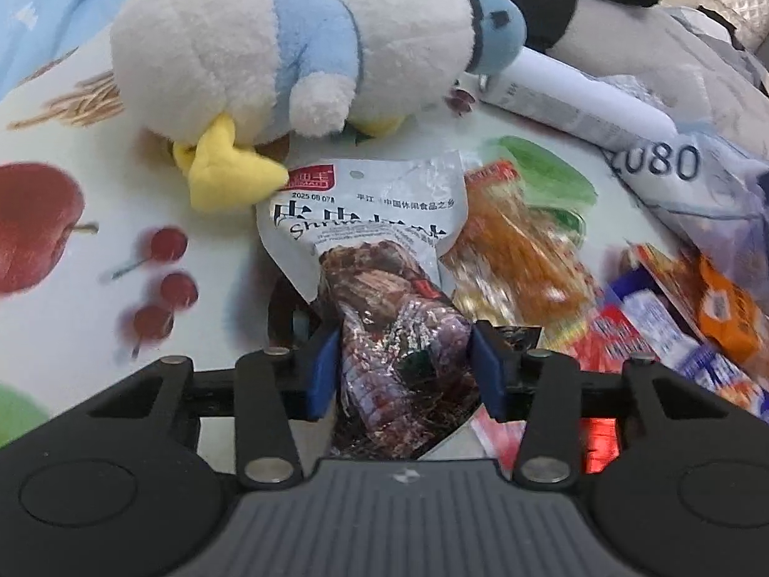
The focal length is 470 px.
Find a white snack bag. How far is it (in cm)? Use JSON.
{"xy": [334, 203], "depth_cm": 19.3}
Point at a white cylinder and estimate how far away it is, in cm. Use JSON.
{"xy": [543, 89], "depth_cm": 36.6}
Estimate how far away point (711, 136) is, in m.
0.343
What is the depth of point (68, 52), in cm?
25.3
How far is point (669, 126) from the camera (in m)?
0.376
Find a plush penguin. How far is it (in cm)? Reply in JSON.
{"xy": [233, 52], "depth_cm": 17.5}
